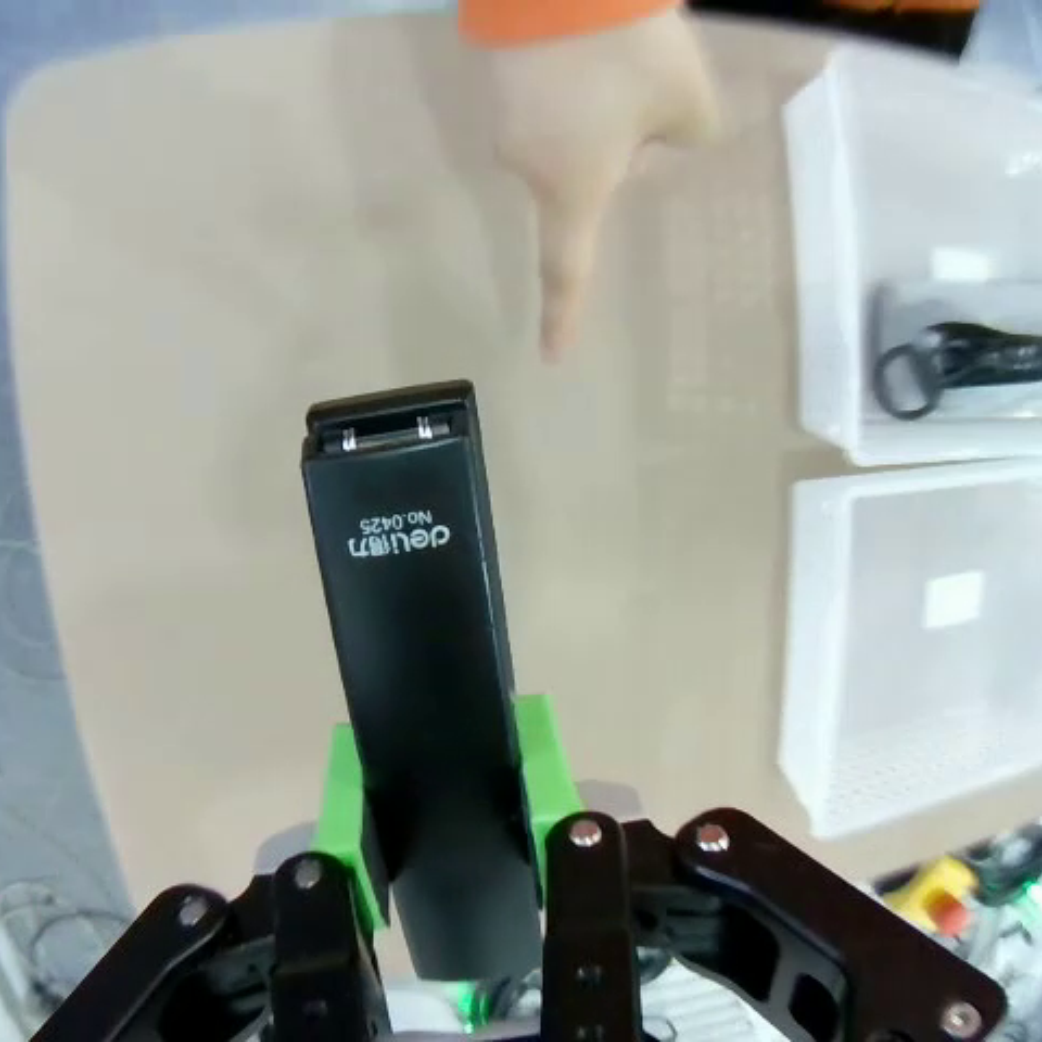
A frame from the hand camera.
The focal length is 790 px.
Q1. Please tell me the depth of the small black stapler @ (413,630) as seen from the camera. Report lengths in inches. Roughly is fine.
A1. 5 in

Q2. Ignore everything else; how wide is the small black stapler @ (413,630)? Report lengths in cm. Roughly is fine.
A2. 3 cm

